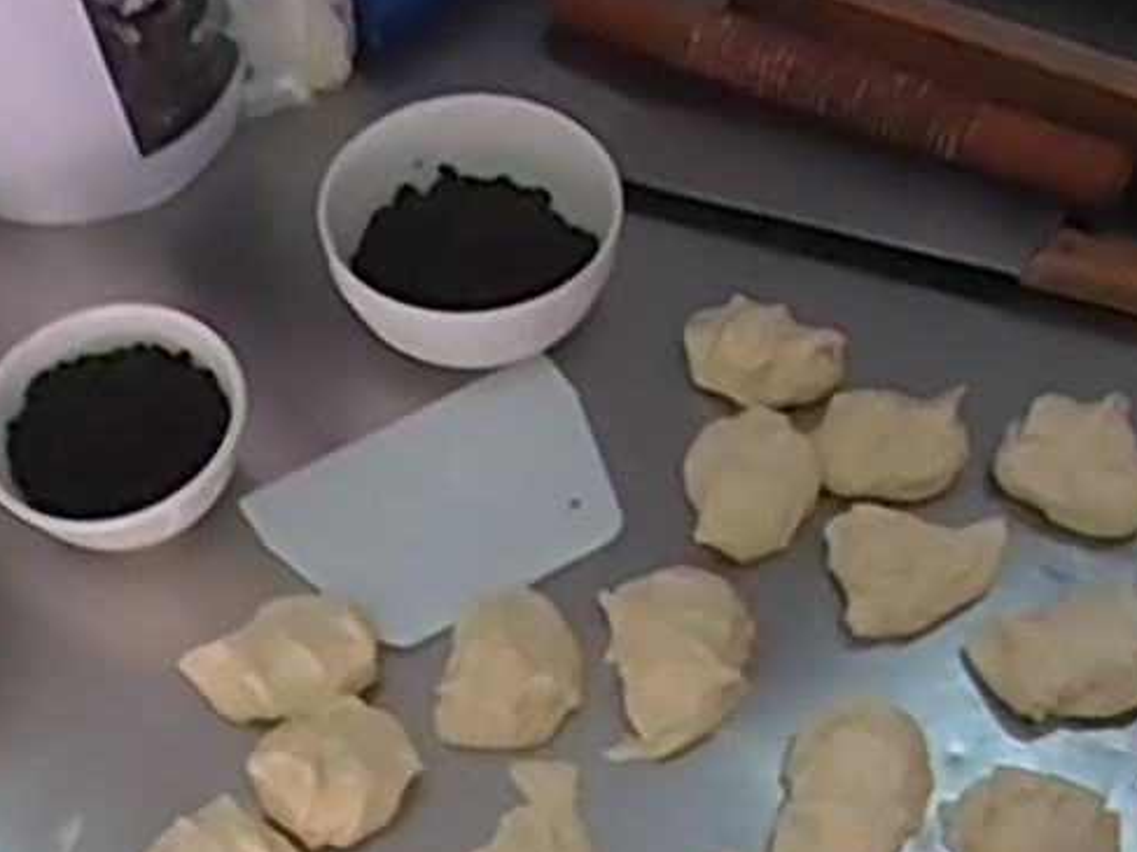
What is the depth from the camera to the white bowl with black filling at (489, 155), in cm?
72.4
